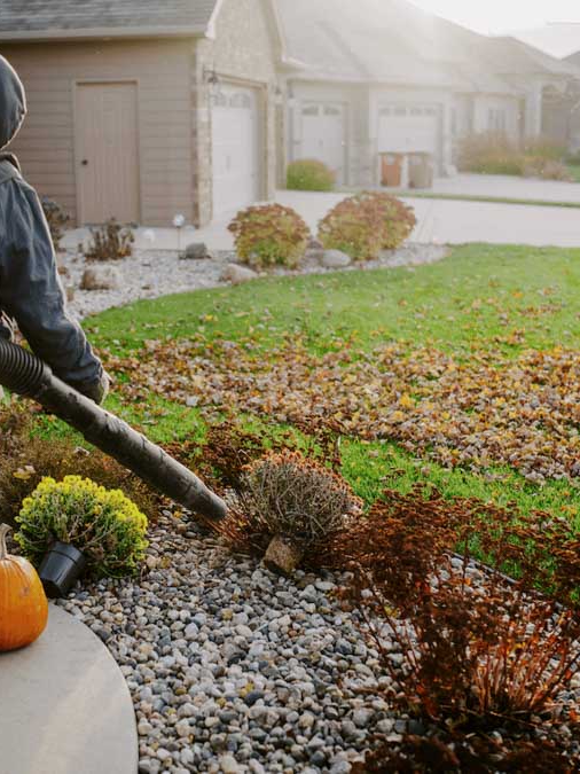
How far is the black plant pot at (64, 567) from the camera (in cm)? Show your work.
Edges: (72, 544), (47, 597)
Real size ≈ 25.1 cm
Apparent size = √((72 − 47)² + (597 − 544)²) = 59 px
Focal length ≈ 960 px
Depth = focal length × real size ÷ apparent size = 960 × 25.1 ÷ 59 = 408.4 cm
